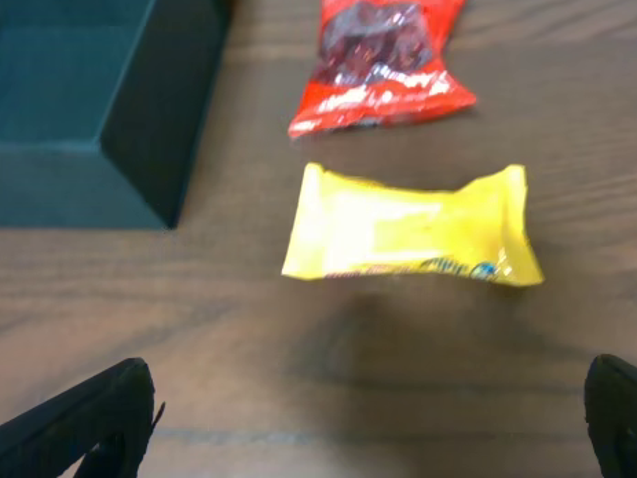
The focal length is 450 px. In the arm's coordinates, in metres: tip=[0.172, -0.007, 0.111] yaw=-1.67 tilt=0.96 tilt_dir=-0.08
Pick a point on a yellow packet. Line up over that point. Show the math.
Yellow packet: at (373, 229)
Where the gripper would land: (371, 442)
Gap right in the image: about 0.002 m
Gap up in the image: about 0.098 m
Image right, in the arm's axes = (cos(yaw), sin(yaw)) = (cos(-1.67), sin(-1.67)) = (-0.099, -0.995)
Image up, in the arm's axes = (-sin(yaw), cos(yaw)) = (0.995, -0.099)
Move = gap right * image right + gap up * image up = 0.002 * (-0.099, -0.995) + 0.098 * (0.995, -0.099) = (0.097, -0.012) m
Target = tip + move = (0.172, -0.007) + (0.097, -0.012) = (0.269, -0.019) m
Distance to move = sqrt(0.097^2 + (-0.012)^2) = 0.098 m
Lined up before moving (within 0.02 m)? 0.098 >= 0.02, so no
